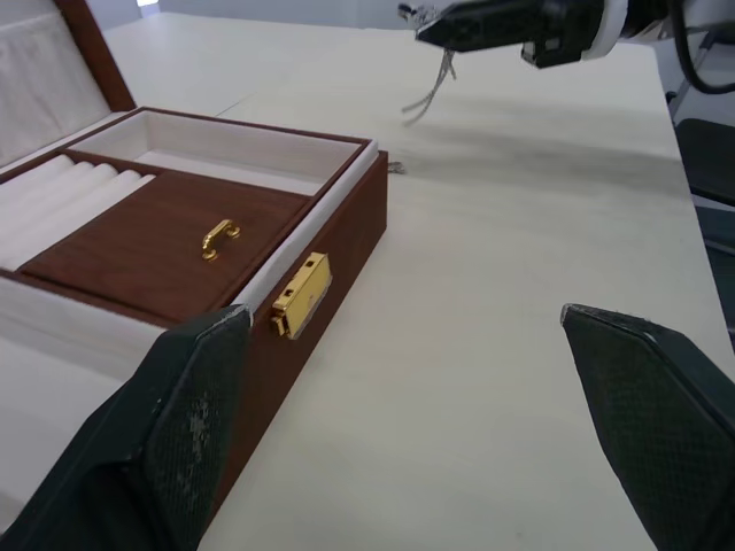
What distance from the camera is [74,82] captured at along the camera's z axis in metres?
0.269

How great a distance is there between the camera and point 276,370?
0.169 metres

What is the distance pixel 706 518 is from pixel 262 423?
0.446 ft

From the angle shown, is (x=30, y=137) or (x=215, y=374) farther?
(x=30, y=137)

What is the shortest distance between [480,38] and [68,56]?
24.7 cm

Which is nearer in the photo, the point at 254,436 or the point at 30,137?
the point at 254,436

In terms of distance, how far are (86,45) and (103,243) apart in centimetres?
17.1

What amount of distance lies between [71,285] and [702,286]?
0.283 m

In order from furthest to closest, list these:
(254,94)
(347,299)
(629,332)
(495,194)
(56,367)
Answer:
(254,94), (495,194), (347,299), (56,367), (629,332)

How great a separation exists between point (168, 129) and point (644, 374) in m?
0.285

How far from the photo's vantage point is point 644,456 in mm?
72

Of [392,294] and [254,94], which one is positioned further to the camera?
[254,94]

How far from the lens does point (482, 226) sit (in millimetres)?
277

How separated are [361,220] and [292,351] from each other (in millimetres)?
80

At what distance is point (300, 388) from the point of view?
19.0 cm

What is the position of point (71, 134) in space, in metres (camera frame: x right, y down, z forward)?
(-0.179, -0.084, 0.270)

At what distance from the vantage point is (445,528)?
0.480ft

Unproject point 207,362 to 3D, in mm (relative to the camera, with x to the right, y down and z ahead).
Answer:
(-27, 15, 74)

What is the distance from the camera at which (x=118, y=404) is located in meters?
0.061

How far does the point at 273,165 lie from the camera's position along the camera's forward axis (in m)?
0.263

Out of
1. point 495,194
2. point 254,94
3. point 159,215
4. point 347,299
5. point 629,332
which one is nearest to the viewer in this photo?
point 629,332

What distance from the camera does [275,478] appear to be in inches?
6.33

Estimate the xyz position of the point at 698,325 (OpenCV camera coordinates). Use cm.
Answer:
(15.5, 2.4, 21.0)
